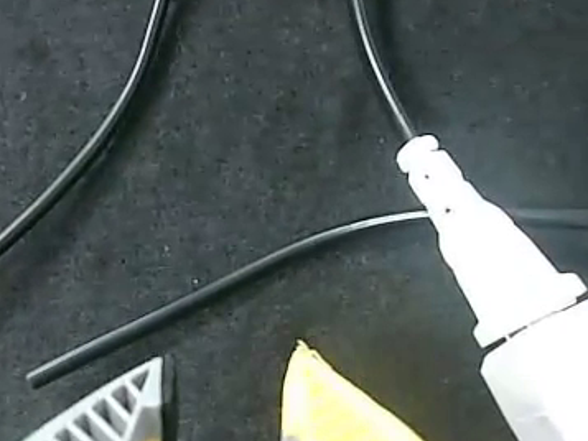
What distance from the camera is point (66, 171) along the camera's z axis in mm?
160

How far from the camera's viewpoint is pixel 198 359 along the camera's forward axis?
5.94 inches

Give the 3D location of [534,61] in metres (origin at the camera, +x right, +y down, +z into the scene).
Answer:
(0.050, -0.033, 0.166)

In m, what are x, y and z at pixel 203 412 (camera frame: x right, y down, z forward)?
(-0.018, 0.039, 0.148)

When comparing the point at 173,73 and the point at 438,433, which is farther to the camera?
the point at 173,73

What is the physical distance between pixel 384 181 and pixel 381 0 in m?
0.042

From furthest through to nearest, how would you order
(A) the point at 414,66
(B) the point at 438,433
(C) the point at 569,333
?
1. (A) the point at 414,66
2. (B) the point at 438,433
3. (C) the point at 569,333

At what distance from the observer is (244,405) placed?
0.485ft

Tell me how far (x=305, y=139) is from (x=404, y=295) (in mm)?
39

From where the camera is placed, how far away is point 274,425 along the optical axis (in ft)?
0.481

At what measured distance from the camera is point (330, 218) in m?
0.158

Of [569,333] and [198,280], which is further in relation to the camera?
[198,280]

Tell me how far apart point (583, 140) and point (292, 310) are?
68 mm

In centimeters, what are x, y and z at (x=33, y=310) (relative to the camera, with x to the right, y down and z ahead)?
(-5.6, 1.9, 15.5)

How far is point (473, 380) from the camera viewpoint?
14.8 centimetres

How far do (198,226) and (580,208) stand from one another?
7.7 centimetres

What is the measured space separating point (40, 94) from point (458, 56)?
0.093 metres

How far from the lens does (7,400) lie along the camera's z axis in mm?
150

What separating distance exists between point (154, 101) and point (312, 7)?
1.61 inches

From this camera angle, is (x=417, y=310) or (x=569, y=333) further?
(x=417, y=310)

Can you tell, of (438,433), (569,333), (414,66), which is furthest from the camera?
(414,66)

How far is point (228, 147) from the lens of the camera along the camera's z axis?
0.164 meters

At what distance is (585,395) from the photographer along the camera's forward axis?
0.120m
